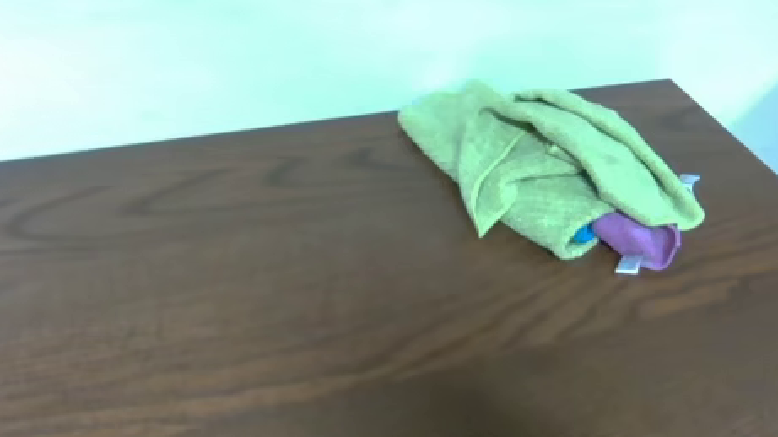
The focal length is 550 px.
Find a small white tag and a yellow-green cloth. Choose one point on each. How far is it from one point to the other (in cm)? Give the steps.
Small white tag: at (626, 267), depth ≈ 48.9 cm
Yellow-green cloth: at (549, 162), depth ≈ 49.8 cm
Difference in the image plane ≈ 11.7 cm
Depth difference = 49.8 − 48.9 = 0.9 cm
Total distance = √(difference in the image plane² + depth difference²) = √(11.7² + 0.9²) = 11.7 cm
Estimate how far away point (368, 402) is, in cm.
40.8
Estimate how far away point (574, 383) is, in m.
0.427
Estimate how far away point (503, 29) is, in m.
0.640
